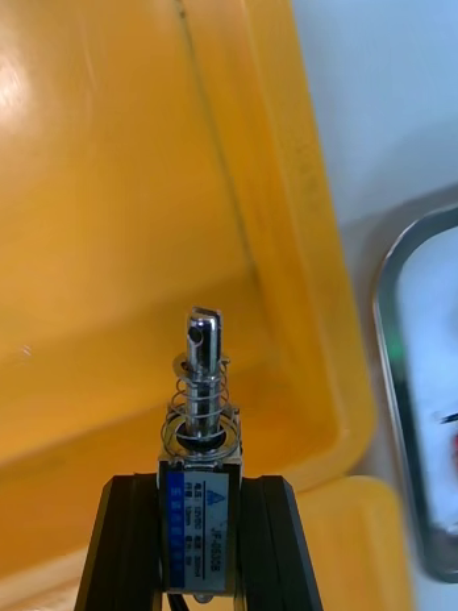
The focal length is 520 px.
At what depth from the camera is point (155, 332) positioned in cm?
25.5

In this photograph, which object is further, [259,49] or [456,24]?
[456,24]

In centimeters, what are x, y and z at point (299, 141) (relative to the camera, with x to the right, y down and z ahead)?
(2.3, -5.3, 16.4)

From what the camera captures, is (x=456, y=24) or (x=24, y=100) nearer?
(x=24, y=100)

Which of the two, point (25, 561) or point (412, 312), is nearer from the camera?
point (25, 561)

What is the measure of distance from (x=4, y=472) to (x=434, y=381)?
0.240 meters

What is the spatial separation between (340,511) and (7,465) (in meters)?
0.163

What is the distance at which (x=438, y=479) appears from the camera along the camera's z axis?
0.346 metres

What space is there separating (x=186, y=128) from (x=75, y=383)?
0.134 metres

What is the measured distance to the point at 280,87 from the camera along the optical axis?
0.155m

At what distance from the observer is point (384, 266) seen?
0.783 ft

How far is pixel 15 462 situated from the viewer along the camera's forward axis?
0.869 feet

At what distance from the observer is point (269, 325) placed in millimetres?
268

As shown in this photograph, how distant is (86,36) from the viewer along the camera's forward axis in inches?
7.53

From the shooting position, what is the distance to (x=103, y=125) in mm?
207

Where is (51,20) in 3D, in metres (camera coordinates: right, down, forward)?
(-0.069, -0.110, 0.186)

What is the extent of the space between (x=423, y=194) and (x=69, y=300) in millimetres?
182

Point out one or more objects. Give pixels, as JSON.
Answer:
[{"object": "spring", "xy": [203, 398]}]
